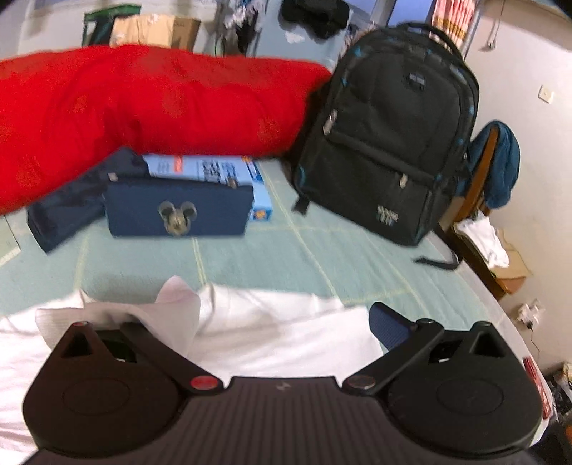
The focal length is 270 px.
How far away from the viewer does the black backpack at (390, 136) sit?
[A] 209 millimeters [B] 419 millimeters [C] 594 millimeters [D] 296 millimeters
B
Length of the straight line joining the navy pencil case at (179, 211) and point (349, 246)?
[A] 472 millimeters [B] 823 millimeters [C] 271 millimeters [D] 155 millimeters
C
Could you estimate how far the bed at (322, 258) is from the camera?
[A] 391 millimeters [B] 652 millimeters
A
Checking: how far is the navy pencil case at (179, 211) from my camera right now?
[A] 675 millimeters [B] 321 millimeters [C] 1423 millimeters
B
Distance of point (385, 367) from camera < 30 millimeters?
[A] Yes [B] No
B
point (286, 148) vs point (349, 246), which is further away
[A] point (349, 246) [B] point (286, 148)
B
